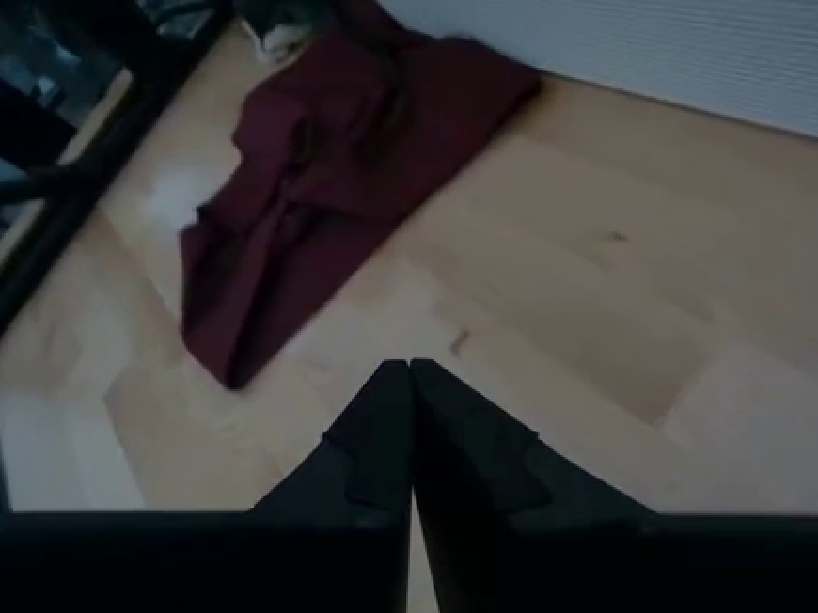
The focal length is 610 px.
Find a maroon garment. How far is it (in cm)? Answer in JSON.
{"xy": [358, 132], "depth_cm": 36.4}
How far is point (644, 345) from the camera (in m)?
0.233
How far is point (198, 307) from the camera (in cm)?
40.8
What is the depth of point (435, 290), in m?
0.307
